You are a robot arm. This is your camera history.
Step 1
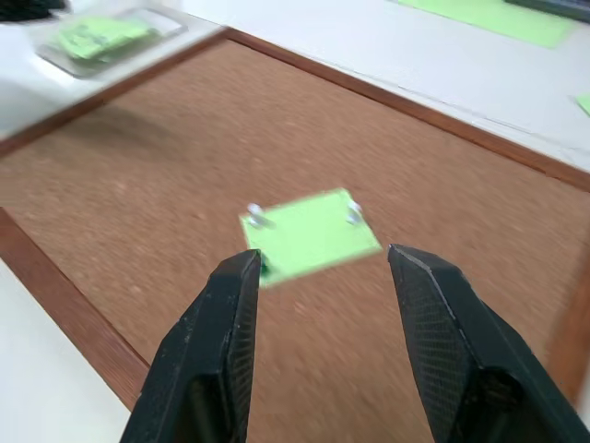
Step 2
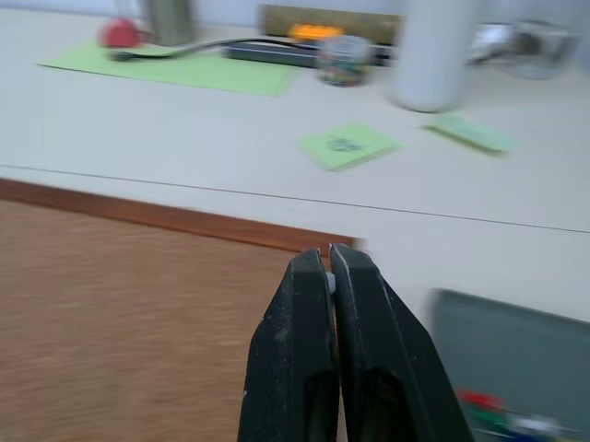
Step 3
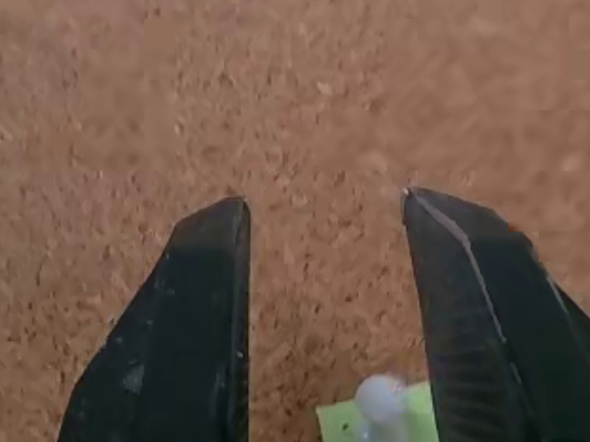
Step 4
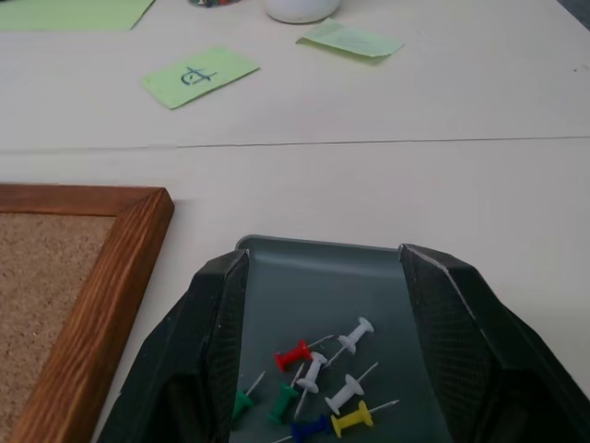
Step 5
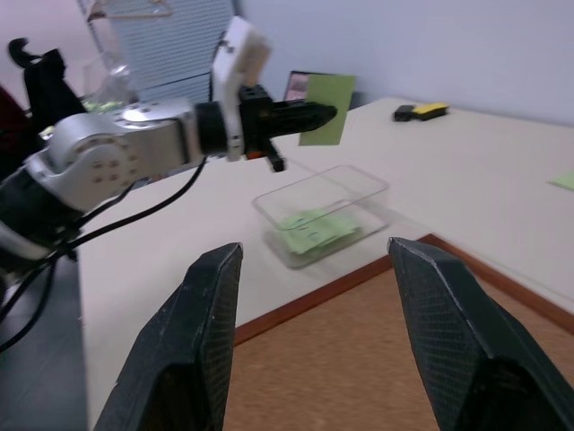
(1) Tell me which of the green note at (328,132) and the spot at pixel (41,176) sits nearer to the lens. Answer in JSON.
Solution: {"result": "spot at pixel (41,176)"}
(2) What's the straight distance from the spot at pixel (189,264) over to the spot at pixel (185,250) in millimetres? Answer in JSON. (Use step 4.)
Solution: {"result_mm": 9}
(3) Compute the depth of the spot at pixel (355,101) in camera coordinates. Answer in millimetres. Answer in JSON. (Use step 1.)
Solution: {"result_mm": 307}
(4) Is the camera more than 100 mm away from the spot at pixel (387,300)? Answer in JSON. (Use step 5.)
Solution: {"result": true}
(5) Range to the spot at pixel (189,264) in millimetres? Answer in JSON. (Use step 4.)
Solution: {"result_mm": 172}
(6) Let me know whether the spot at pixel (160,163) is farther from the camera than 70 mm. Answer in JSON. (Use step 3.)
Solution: {"result": true}
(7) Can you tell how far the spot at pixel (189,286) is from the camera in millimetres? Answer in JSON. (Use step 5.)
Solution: {"result_mm": 72}
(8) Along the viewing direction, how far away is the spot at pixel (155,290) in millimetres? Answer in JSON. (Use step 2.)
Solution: {"result_mm": 193}
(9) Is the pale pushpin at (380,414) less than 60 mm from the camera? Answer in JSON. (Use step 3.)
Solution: {"result": false}
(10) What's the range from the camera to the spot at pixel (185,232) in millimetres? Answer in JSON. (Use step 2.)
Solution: {"result_mm": 226}
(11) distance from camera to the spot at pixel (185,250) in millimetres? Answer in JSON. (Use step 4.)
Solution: {"result_mm": 177}
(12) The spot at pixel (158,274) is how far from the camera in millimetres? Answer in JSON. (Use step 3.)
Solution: {"result_mm": 79}
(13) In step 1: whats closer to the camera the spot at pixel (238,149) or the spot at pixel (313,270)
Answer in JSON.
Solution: {"result": "spot at pixel (313,270)"}
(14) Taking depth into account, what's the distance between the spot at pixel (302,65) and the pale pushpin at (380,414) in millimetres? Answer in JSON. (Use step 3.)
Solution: {"result_mm": 93}
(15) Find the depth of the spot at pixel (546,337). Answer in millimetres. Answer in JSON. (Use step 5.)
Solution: {"result_mm": 260}
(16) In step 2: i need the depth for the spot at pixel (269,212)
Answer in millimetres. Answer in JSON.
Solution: {"result_mm": 261}
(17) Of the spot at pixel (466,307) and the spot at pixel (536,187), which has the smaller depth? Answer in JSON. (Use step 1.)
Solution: {"result": "spot at pixel (466,307)"}
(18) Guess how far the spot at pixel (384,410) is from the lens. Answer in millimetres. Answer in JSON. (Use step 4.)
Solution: {"result_mm": 128}
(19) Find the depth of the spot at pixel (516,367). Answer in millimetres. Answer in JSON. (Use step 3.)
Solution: {"result_mm": 66}
